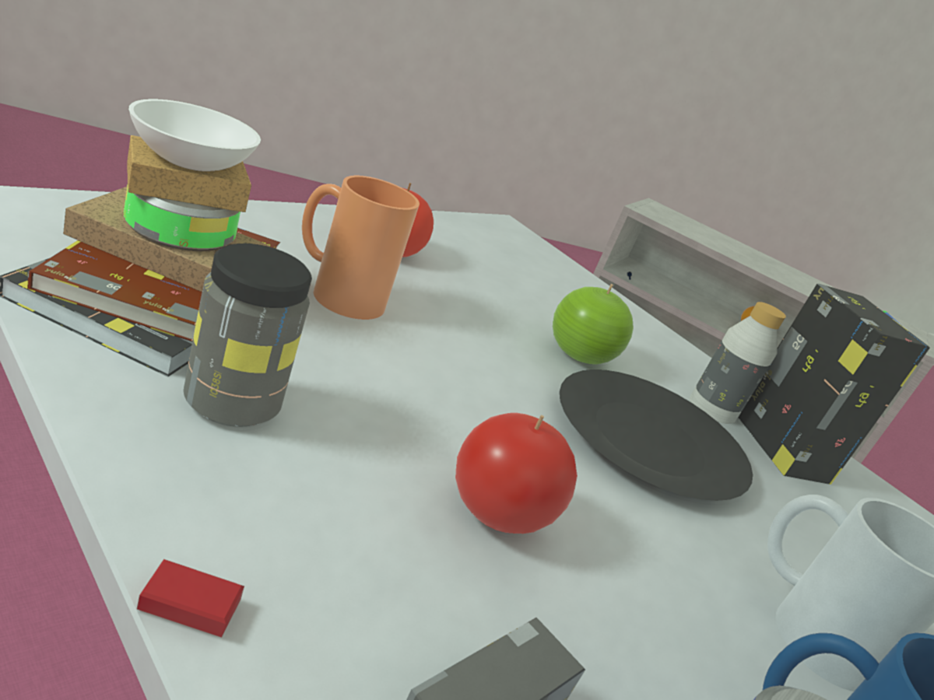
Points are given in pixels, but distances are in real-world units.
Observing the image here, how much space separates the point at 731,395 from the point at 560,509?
0.340m

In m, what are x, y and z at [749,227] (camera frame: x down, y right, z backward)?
(-0.674, 1.551, -4.160)

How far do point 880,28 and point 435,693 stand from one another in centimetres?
430.1

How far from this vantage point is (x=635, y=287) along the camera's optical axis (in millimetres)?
1715

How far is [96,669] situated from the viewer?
1196mm

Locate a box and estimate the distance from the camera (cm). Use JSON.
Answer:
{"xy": [829, 383], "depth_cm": 68.5}

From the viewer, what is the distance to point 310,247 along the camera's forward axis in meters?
0.721

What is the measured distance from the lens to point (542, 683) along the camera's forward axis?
35.6cm

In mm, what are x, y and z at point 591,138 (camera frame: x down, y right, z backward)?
(-1028, 606, -3669)

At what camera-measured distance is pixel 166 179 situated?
55.5 cm

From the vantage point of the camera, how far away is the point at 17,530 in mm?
1363

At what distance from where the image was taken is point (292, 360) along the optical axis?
0.507 metres

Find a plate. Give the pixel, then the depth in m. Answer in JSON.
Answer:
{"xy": [655, 435], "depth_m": 0.691}

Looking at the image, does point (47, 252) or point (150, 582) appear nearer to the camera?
point (150, 582)

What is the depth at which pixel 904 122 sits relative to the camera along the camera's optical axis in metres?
4.024

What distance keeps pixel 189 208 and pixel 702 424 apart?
0.494 metres

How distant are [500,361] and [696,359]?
29.4 cm

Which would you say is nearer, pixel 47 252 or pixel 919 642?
pixel 919 642

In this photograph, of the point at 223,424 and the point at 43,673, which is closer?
the point at 223,424
